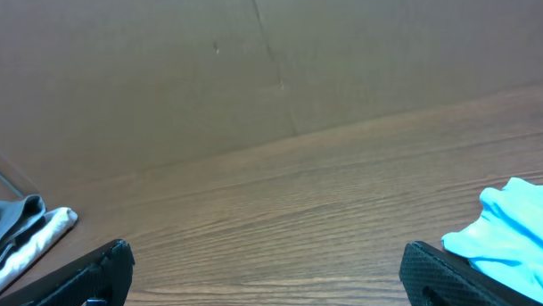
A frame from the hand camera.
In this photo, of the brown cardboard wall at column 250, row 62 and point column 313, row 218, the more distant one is the brown cardboard wall at column 250, row 62.
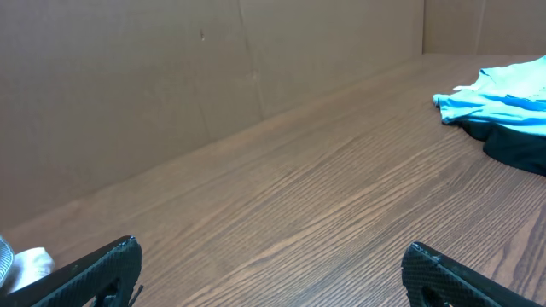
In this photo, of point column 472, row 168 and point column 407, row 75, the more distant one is point column 407, row 75.
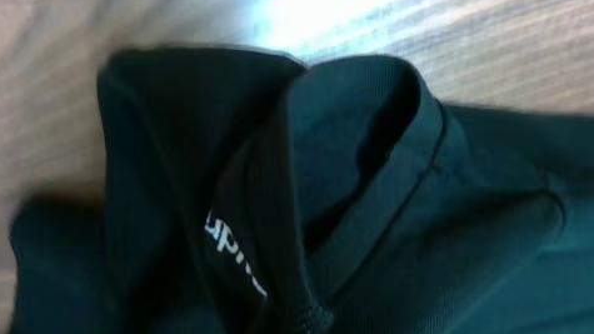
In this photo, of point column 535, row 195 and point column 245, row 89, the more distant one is point column 535, row 195.
